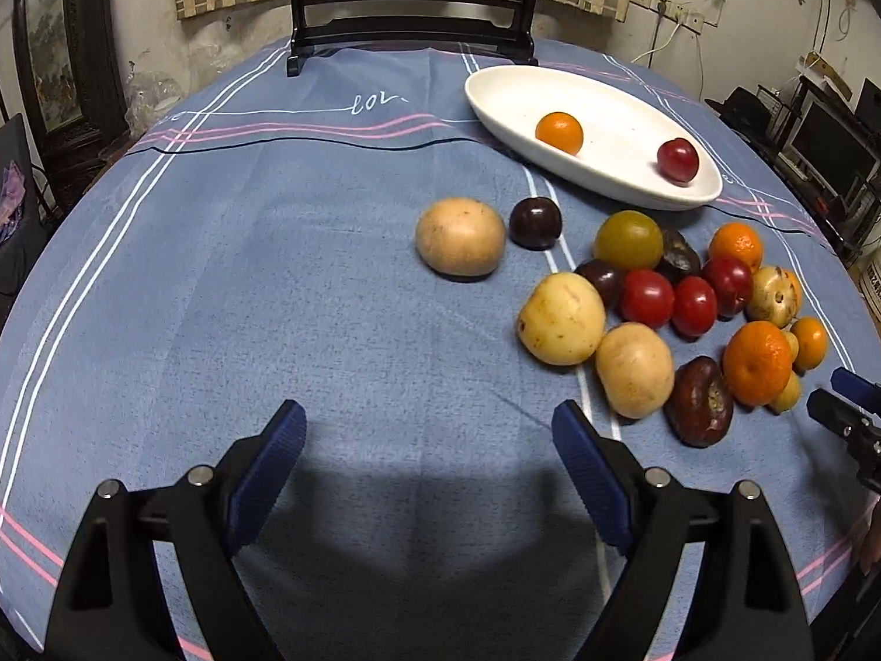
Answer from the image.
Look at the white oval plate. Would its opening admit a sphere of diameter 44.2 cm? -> nope
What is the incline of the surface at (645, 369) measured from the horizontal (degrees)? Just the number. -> 30
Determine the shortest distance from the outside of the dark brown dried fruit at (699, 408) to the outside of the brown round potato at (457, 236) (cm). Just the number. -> 10.0
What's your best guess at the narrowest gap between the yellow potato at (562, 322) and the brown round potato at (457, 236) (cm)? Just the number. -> 3.1
